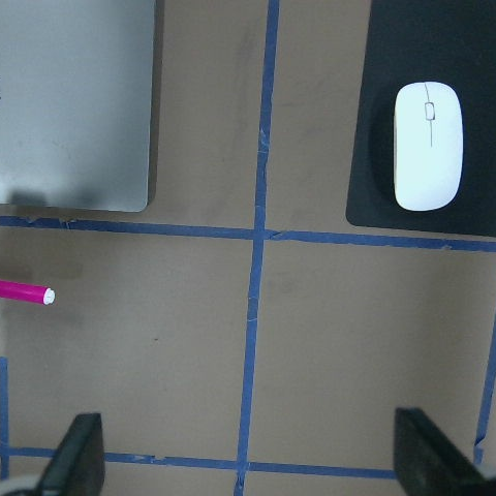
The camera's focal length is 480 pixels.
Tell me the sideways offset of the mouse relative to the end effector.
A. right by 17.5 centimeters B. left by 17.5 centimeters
A.

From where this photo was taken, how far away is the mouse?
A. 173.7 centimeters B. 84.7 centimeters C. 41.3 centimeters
C.

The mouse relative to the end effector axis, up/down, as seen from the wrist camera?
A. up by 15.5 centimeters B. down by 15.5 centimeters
A.

